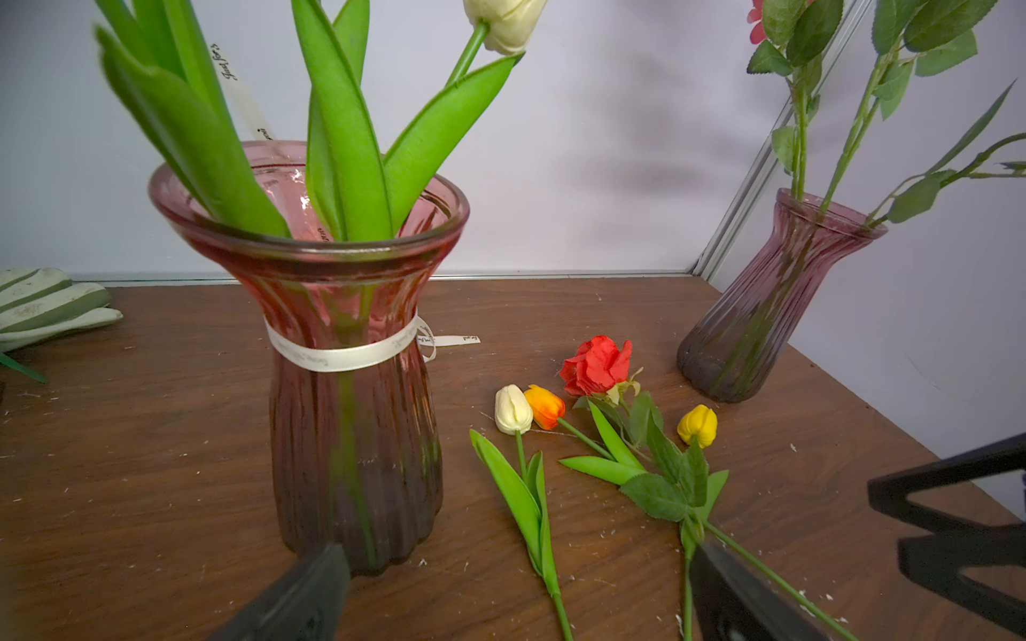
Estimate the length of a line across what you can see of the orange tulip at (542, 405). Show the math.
Physical size ≈ 4.0 cm
Edges: (525, 391), (558, 419)
Size in the image = √((558 - 525)² + (419 - 391)²) = 43 px
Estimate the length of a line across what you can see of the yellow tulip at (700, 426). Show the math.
Physical size ≈ 4.3 cm
Edges: (685, 442), (714, 413)
Size in the image = √((714 - 685)² + (442 - 413)²) = 41 px
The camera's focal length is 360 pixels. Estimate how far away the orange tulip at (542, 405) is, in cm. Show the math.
Depth = focal length × physical size / size in the image = 360 × 4.0 / 43 = 33.5 cm
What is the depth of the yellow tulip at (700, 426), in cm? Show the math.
Depth = focal length × physical size / size in the image = 360 × 4.3 / 41 = 37.8 cm
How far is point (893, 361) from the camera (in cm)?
53.4
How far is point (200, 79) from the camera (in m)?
0.09
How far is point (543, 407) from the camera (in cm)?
34.4
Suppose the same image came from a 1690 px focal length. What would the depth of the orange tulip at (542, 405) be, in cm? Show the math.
Depth = focal length × physical size / size in the image = 1690 × 4.0 / 43 = 157.2 cm
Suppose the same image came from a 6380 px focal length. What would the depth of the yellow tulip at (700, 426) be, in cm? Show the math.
Depth = focal length × physical size / size in the image = 6380 × 4.3 / 41 = 669.1 cm
